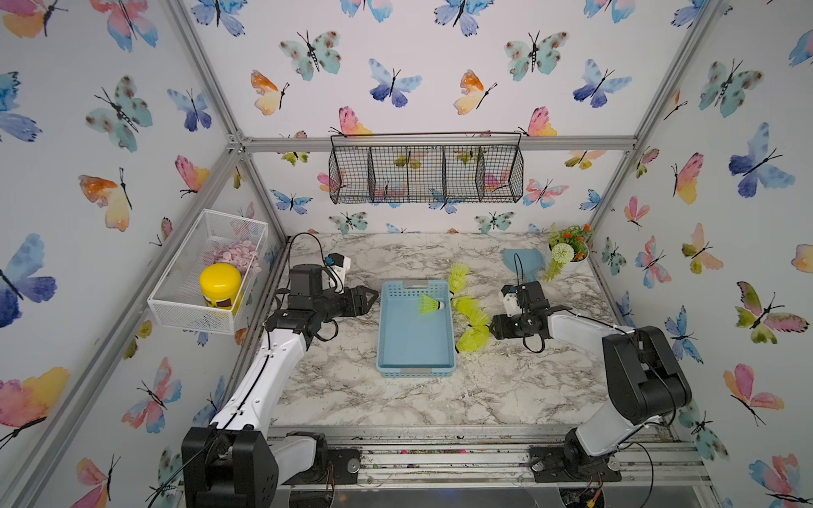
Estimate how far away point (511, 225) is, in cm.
123.6
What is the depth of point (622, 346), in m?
0.49
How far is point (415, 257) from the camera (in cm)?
117.9
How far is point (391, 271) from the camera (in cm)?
113.8
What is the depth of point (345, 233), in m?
1.26
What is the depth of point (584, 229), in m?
1.00
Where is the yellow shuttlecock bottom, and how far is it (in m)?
(427, 303), 0.997 m
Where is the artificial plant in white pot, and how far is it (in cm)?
(569, 247), 98.8 cm
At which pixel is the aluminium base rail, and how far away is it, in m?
(471, 456), 0.774 m
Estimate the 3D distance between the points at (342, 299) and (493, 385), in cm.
48.1
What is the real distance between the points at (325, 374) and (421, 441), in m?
0.32
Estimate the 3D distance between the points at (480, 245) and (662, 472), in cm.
81.1
